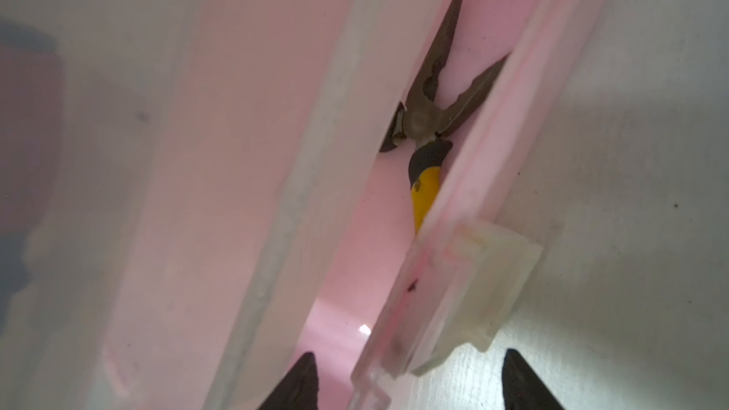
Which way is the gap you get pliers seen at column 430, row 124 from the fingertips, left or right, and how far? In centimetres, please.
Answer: Should be 1.4 cm right.
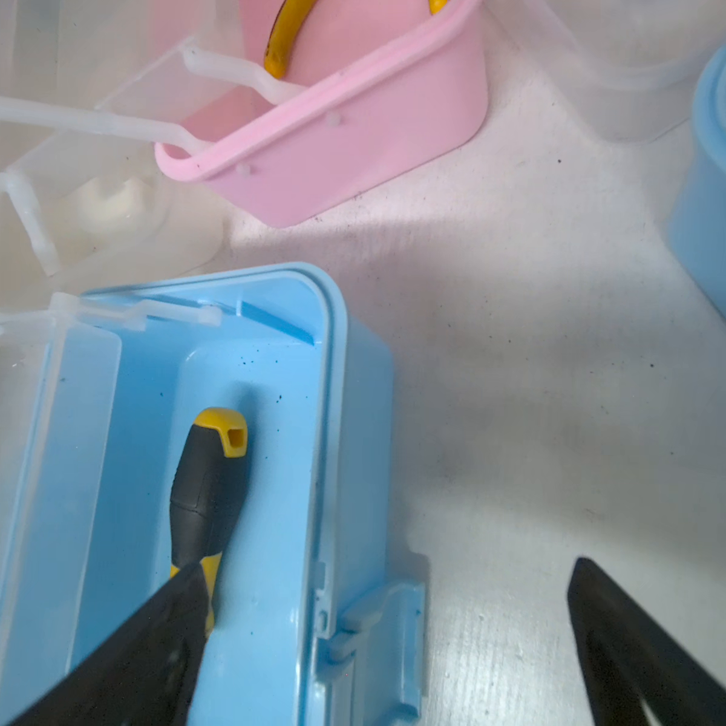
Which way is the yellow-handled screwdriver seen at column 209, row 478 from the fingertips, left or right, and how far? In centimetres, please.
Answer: Should be 7.7 cm left.
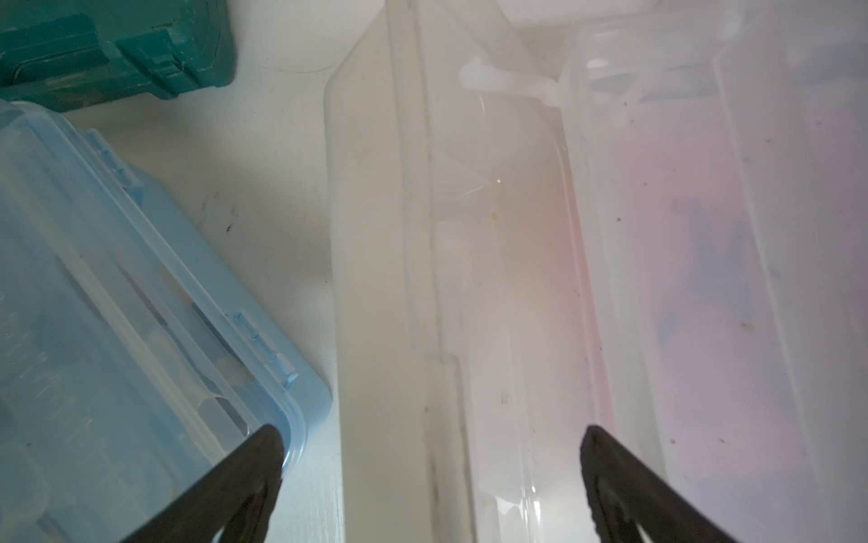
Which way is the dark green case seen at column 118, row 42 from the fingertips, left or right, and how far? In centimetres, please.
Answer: Should be 22.0 cm left.
